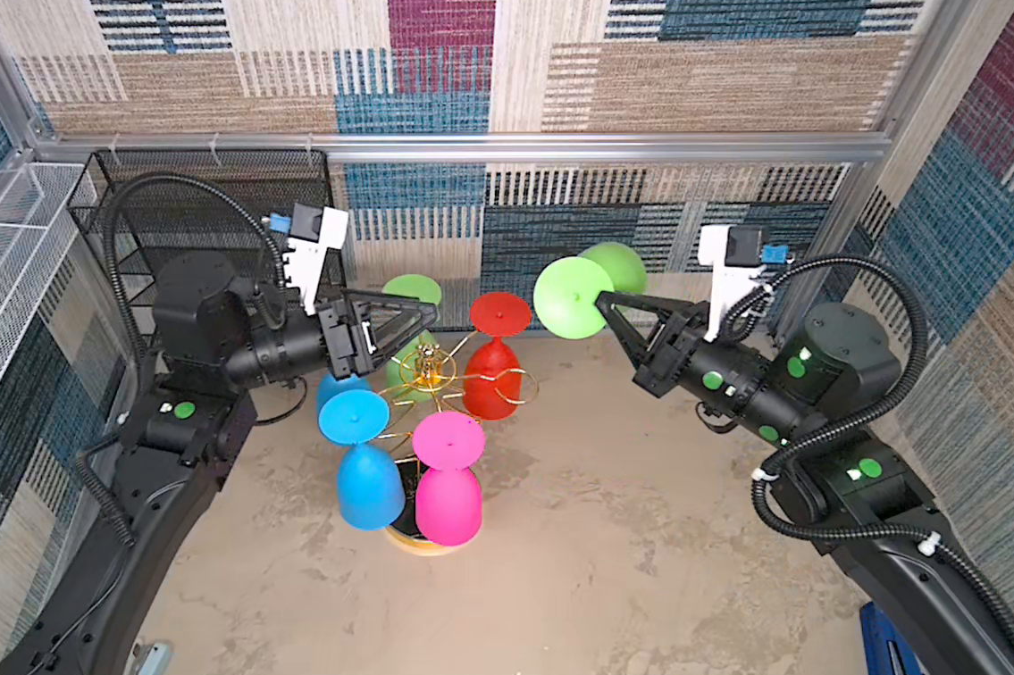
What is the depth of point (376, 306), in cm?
55.9
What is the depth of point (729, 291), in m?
0.539
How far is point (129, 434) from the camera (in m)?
0.507
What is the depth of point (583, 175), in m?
1.030
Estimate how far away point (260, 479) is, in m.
1.041
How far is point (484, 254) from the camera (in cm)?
114.5
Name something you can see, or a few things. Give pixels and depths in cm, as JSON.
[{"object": "pink wine glass", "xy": [448, 507], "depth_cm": 77.3}]
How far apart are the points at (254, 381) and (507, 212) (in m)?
0.641
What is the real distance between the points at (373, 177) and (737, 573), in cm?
77.7
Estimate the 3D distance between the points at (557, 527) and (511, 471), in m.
0.113
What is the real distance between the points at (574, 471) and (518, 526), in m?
0.131
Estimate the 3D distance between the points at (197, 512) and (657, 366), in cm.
38.1
